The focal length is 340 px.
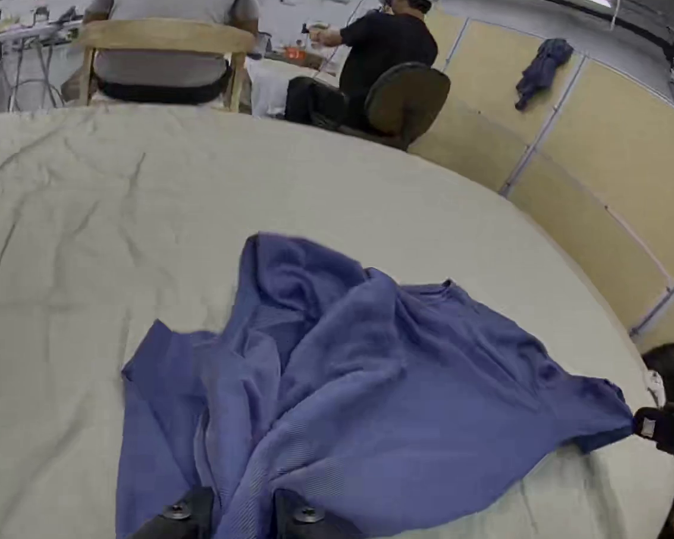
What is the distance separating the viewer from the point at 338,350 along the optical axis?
228 millimetres

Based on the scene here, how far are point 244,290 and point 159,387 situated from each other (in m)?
0.114

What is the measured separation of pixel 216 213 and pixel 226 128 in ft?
1.226

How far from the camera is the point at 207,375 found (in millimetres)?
176

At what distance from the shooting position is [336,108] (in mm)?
1520

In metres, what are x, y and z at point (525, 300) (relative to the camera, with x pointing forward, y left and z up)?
(0.585, -0.355, -0.038)

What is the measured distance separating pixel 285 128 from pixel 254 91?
42.99 inches

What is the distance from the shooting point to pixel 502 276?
614 millimetres

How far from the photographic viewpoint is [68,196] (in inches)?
12.86

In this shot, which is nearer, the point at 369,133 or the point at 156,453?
the point at 156,453

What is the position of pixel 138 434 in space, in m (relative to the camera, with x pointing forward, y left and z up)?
(0.161, 0.118, -0.098)

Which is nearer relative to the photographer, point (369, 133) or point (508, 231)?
point (508, 231)

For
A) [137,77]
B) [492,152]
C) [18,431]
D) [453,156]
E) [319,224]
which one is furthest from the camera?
[453,156]

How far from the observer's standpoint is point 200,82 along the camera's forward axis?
897mm

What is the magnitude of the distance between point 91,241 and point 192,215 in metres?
0.124

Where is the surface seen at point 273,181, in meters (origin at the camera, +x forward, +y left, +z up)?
(0.526, 0.094, 0.142)

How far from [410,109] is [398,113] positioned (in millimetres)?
62

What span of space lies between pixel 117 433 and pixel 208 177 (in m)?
0.389

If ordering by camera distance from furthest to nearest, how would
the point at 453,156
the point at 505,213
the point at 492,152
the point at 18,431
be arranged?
the point at 453,156 → the point at 492,152 → the point at 505,213 → the point at 18,431

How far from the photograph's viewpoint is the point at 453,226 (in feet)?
2.260

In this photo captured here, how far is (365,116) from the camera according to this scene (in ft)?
4.791

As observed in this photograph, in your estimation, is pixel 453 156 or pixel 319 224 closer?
pixel 319 224

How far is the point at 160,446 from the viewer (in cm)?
15.1
